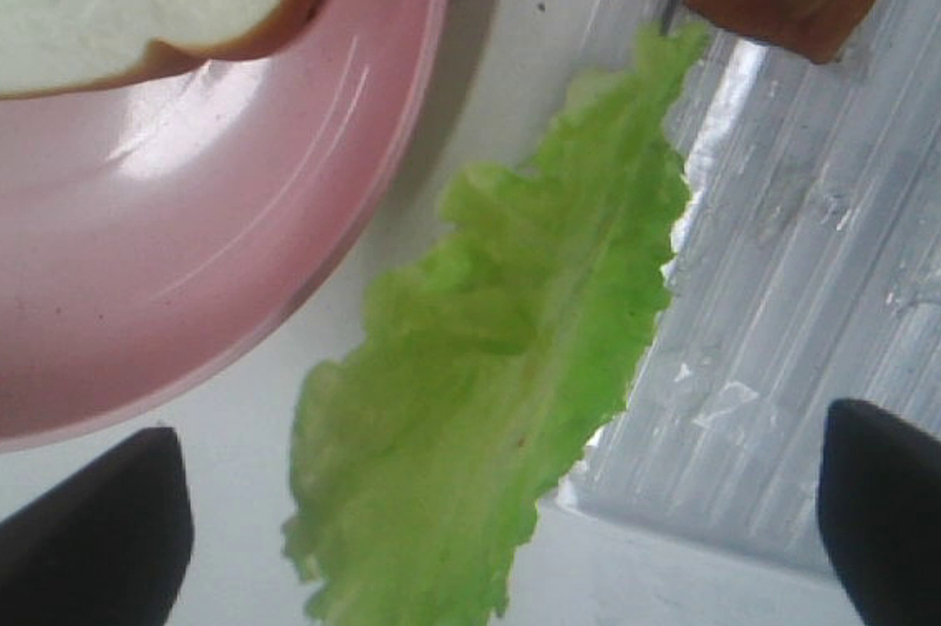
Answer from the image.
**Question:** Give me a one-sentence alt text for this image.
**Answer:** A robot gripper's view of a leafy green on a white surface, with a plate and a clear plastic container on either side.

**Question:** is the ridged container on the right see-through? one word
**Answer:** Yes

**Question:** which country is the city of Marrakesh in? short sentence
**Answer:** Marrakesh is in Morocco.

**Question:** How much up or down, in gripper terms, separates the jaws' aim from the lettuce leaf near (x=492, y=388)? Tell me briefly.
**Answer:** A correction of 9 mm up.

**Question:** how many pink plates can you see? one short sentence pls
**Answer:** There is one pink plate, partly in view.

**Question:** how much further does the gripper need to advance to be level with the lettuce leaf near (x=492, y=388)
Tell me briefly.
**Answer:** The lettuce leaf near (x=492, y=388) is 8 mm ahead.

